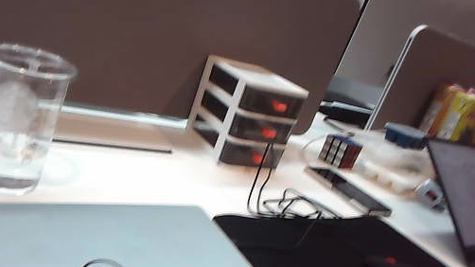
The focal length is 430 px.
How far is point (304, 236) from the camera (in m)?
0.584
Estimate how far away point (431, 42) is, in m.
1.058
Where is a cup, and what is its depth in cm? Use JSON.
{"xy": [28, 79], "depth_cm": 41.7}
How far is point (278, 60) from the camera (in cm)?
88.1
